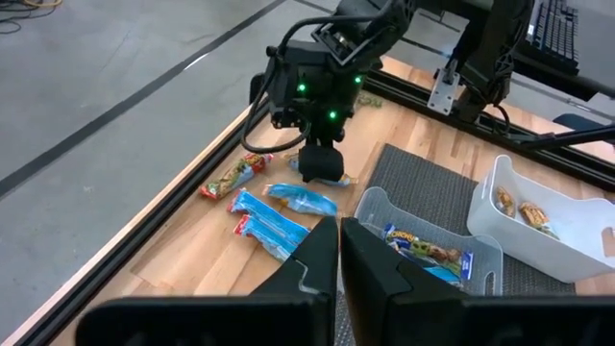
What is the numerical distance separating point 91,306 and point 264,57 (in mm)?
2111

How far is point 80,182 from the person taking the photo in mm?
1402

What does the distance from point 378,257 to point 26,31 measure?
2885 millimetres

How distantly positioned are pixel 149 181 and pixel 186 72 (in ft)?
2.869

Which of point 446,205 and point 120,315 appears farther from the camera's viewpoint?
point 446,205

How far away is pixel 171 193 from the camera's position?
462 millimetres

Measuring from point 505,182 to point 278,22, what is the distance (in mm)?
2457

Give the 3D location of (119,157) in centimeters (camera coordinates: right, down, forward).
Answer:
(-93.3, -9.2, 151.3)

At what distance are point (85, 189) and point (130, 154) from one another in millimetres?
256

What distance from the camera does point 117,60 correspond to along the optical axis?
197.7 cm

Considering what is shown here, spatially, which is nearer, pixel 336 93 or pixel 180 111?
pixel 336 93

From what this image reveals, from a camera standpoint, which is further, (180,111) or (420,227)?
(180,111)

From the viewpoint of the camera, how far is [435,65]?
2534 mm

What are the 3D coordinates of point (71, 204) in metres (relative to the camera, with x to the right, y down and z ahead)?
(-1.030, 0.122, 1.330)

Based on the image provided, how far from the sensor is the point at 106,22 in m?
2.216

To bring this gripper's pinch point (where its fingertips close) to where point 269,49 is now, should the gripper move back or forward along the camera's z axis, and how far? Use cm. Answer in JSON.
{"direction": "forward", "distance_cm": 26.1}

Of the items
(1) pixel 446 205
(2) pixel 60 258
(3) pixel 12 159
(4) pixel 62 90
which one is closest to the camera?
(1) pixel 446 205

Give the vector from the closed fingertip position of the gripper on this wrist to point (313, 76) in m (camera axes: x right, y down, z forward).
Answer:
(-0.006, -0.135, 0.252)

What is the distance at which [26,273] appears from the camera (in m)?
1.136

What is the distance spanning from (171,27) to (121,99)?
85.5cm

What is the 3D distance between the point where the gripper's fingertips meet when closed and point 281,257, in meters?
0.327

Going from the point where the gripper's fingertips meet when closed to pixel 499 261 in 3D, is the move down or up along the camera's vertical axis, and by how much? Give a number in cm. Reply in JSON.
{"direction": "down", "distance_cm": 9.1}

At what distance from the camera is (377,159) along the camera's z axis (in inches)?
23.17

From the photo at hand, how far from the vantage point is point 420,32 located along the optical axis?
9.392 ft

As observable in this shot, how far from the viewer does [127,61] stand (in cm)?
197.6

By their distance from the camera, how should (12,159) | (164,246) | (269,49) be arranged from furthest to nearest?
(12,159) > (164,246) > (269,49)

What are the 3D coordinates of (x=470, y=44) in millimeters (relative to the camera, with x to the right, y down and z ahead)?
(446, -366, 860)
